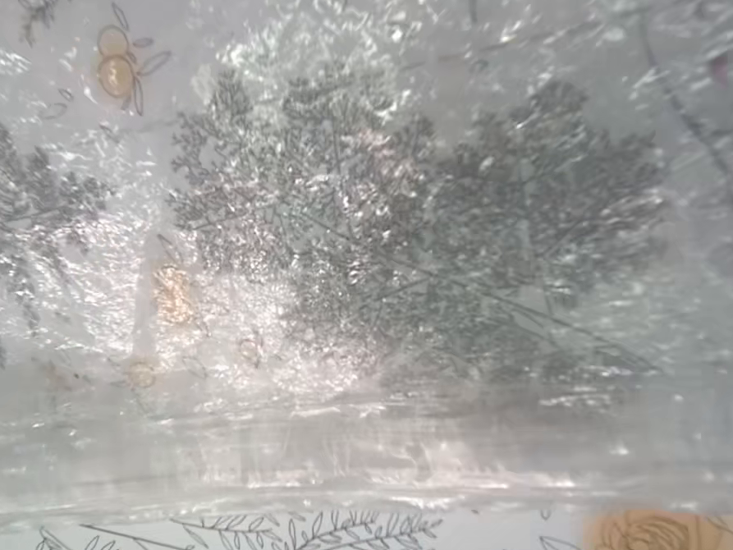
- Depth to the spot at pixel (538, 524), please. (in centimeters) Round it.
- Estimated at 16 cm.
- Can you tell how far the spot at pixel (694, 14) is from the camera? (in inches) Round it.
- The camera is 5 in from the spot at pixel (694, 14).
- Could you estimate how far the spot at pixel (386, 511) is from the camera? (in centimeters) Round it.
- Roughly 16 cm.
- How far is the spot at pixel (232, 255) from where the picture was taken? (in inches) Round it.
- About 6 in from the camera.
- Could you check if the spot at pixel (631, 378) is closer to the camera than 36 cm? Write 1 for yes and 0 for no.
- 1
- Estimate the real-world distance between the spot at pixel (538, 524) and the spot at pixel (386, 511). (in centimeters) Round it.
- Roughly 4 cm in a straight line.
